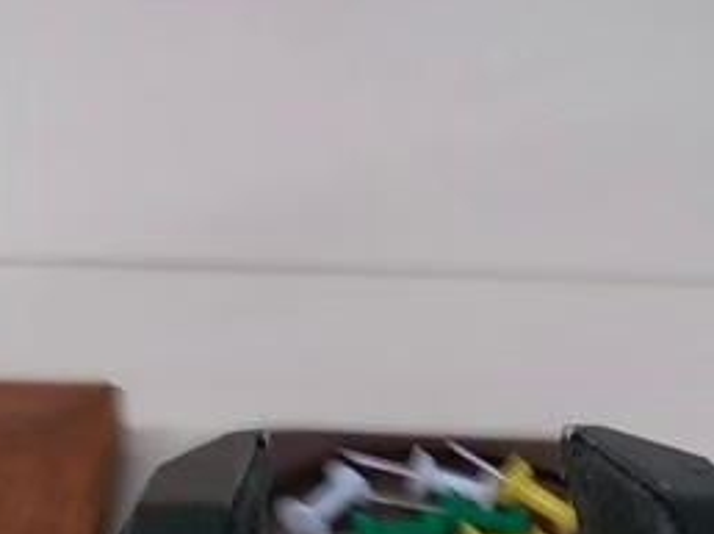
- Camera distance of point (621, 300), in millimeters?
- 232 mm
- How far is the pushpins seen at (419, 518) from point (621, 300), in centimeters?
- 8.5 cm
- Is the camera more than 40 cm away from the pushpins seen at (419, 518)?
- no
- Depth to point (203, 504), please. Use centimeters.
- 7.5 cm
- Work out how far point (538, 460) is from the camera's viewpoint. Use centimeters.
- 17.8 cm
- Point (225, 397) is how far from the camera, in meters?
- 0.199 m
